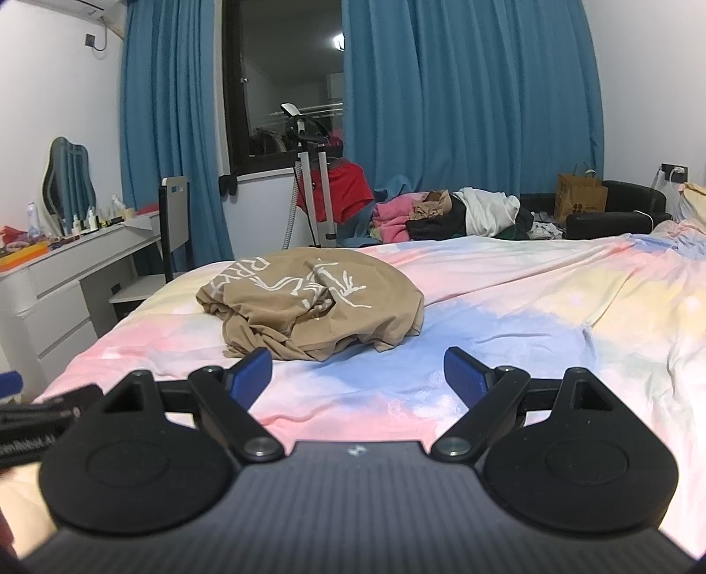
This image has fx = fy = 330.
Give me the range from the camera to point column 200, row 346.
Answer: roughly 0.455 m
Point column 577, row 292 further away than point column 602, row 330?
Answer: yes
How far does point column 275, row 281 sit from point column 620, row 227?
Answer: roughly 1.351 m
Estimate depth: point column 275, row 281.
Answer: roughly 0.494 m
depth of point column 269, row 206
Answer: roughly 1.885 m
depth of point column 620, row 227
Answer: roughly 1.033 m
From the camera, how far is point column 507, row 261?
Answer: roughly 0.656 m
